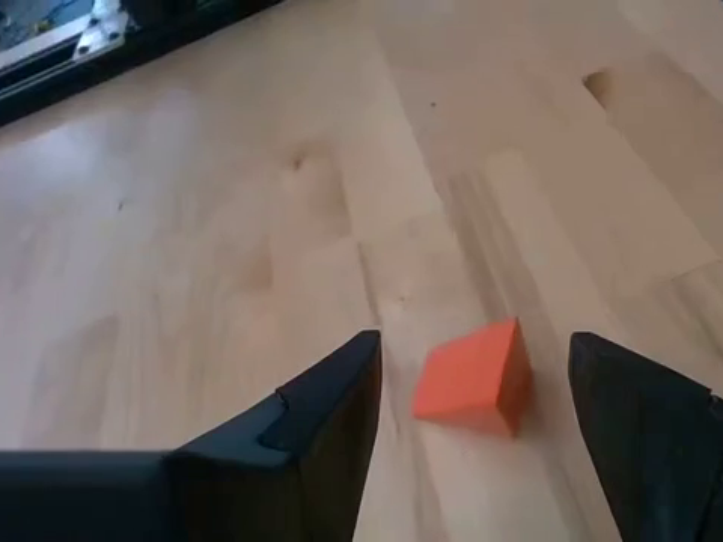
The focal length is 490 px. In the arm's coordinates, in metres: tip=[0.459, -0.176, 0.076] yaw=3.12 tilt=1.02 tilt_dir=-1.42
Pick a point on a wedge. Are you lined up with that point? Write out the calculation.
Wedge: pixel (472, 375)
Where the gripper would land if it went straight down: (521, 462)
Error right in the image: about -0.009 m
Error up in the image: about 0.019 m
Image right, in the arm's axes = (cos(yaw), sin(yaw)) = (cos(3.12), sin(3.12)) = (-1.000, 0.022)
Image up, in the arm's axes = (-sin(yaw), cos(yaw)) = (-0.022, -1.000)
Move = error right * image right + error up * image up = -0.009 * (-1.000, 0.022) + 0.019 * (-0.022, -1.000) = (0.009, -0.019) m
Target = tip + move = (0.459, -0.176) + (0.009, -0.019) = (0.468, -0.195) m
Distance to move = sqrt(0.009^2 + (-0.019)^2) = 0.021 m
Lined up (within 0.02 m)? 0.021 >= 0.02, so no
